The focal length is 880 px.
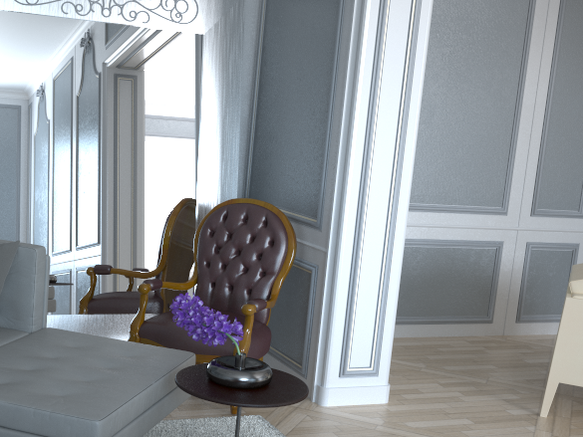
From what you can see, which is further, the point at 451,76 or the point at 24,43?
the point at 451,76

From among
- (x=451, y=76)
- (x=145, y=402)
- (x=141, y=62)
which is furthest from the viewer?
(x=451, y=76)

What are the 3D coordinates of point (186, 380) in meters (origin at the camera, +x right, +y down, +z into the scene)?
(-0.32, 0.49, 2.66)

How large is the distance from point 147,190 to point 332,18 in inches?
46.6

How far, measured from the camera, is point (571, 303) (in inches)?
156

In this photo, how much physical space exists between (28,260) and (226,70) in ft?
5.46

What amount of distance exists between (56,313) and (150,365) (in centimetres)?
132

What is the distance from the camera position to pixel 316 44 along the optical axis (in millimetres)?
3945

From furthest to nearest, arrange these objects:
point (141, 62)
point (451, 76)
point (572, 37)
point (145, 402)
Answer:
point (572, 37)
point (451, 76)
point (141, 62)
point (145, 402)

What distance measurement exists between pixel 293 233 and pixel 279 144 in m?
0.52

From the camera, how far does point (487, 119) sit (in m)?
5.25

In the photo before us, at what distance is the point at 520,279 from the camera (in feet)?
18.1

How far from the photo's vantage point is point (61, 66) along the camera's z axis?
4.00 meters

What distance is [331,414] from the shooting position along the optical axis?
3706 millimetres

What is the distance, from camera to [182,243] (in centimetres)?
429

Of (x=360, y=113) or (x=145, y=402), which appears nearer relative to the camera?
(x=145, y=402)

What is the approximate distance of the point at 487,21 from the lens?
5.14m

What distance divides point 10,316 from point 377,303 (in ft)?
5.14

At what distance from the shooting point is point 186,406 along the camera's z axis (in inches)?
142

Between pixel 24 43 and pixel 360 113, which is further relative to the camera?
pixel 24 43

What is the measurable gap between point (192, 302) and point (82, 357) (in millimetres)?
415

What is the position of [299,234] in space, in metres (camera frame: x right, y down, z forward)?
(0.03, 0.07, 4.02)

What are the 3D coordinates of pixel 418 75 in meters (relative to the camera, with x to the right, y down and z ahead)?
(0.52, -0.60, 3.77)
